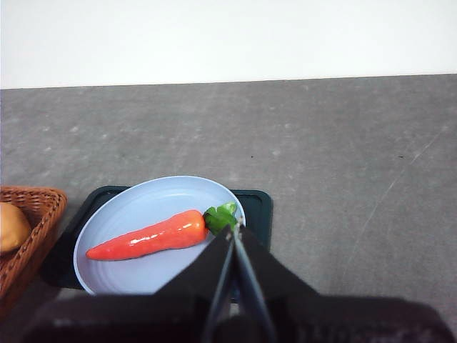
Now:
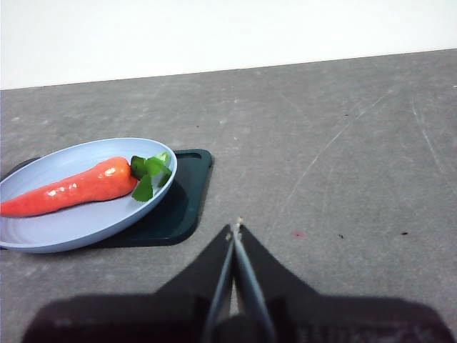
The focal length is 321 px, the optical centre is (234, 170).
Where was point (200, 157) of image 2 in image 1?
[260, 201]
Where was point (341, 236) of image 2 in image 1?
hidden
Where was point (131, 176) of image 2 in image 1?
[205, 228]
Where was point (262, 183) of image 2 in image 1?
[322, 237]
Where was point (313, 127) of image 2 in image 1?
[367, 170]
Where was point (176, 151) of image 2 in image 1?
[237, 192]
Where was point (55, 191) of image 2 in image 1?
[138, 240]
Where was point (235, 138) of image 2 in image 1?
[290, 176]
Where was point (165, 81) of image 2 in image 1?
[212, 91]
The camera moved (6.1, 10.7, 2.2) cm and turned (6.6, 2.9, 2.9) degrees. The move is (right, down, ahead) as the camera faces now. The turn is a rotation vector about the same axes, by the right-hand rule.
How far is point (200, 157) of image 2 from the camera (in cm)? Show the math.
In image 1: (260, 201)
Lens distortion: small
With the camera's turn undone = (260, 201) rotated by (-6.6, -2.9, -2.9) degrees = (247, 238)
Disparity in y = 238 - 157 = 81 px
Pixels from centre = 238 - 170 = 68 px
Depth = (focal length * move down - pixels from centre * move ahead) / disparity = (321 * 10.7 - 68 * 2.2) / 81 = (3434.7 - 149.6) / 81 = 3285.1 / 81 = 40.6 cm
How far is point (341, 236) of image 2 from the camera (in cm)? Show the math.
In image 1: hidden, so can't triangulate
Depth: about 28.2 cm
